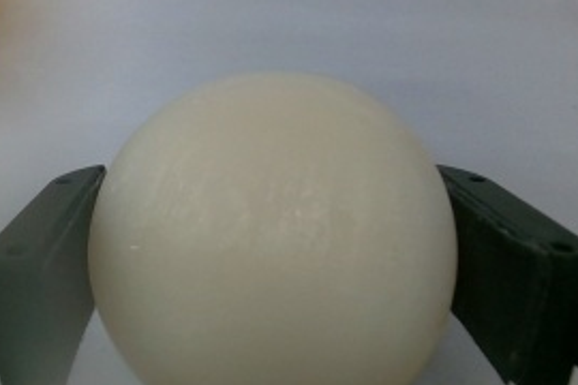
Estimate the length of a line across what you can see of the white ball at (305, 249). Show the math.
Physical size ≈ 6.4 cm
Opposite edges: (90, 249), (454, 249)
Size in pixels = 454 - 90 = 364 px
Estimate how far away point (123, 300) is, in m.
0.077
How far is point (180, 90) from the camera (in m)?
0.164
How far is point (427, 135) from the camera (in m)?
0.141
